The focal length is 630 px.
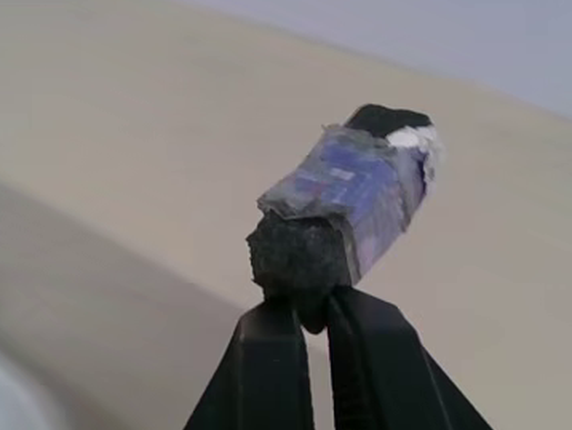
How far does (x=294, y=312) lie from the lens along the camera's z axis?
8.8 centimetres

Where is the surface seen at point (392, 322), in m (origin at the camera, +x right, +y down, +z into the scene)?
(0.014, 0.014, 0.080)

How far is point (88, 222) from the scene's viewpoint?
0.36 m

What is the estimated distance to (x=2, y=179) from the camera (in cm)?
39.1

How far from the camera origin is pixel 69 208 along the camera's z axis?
1.215ft

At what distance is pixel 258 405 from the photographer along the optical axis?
0.07m

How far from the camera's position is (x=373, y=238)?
0.332 feet

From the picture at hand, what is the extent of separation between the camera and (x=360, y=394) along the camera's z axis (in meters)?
0.07

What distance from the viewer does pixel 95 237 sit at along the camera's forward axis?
0.35 metres

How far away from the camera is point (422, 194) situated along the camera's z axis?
117mm
